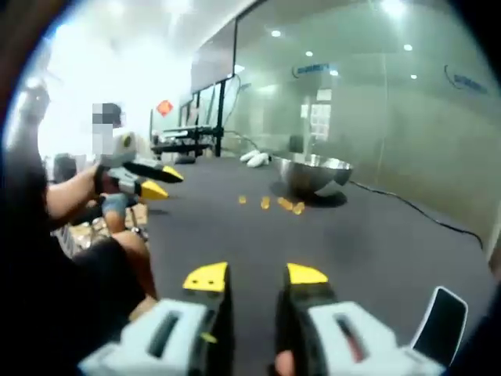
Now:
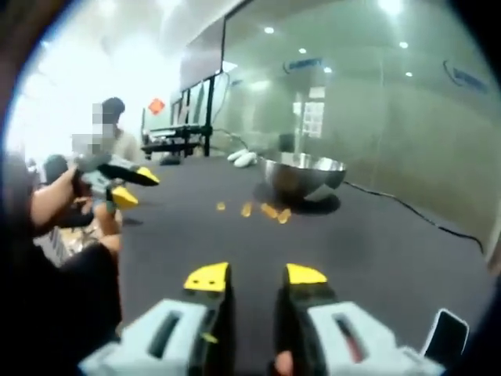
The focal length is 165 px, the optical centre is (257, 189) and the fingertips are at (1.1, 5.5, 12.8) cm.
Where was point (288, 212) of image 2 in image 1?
[302, 205]
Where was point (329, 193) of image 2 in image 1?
[336, 189]
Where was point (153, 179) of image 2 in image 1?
[178, 176]
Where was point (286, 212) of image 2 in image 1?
[300, 205]
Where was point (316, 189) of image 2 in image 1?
[326, 185]
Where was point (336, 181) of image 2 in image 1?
[343, 178]
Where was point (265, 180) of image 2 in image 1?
[281, 176]
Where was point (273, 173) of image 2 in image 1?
[288, 170]
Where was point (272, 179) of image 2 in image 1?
[287, 176]
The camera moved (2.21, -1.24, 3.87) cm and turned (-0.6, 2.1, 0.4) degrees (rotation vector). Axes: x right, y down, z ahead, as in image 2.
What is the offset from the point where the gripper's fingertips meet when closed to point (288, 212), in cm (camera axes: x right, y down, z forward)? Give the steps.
Match in image 1: (302, 205)
Lens distortion: small
With the camera's turn undone = (302, 205) rotated by (0.6, -2.1, -0.4) degrees = (296, 203)
Shift in y = 203 - 212 = -9 px, too small to triangulate
Estimated depth ~ 28.6 cm
Right of the camera ~ 5.5 cm
Down from the camera ~ 4.2 cm
Offset = (right, down, depth) - fingertips = (5.5, 4.2, 28.6) - (1.1, 5.5, 12.8) = (4.4, -1.3, 15.8) cm
Would the fingertips close on that exact spot? no
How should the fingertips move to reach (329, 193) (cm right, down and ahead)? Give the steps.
Match in image 1: (336, 189)
Lens distortion: small
With the camera's turn undone = (336, 189) rotated by (0.6, -2.1, -0.4) degrees = (329, 187)
Shift in y = 187 - 193 = -6 px, too small to triangulate
Estimated depth ~ 29.1 cm
Right of the camera ~ 13.6 cm
Down from the camera ~ 0.8 cm
Offset = (right, down, depth) - fingertips = (13.6, 0.8, 29.1) - (1.1, 5.5, 12.8) = (12.5, -4.7, 16.3) cm
Would the fingertips close on that exact spot? no
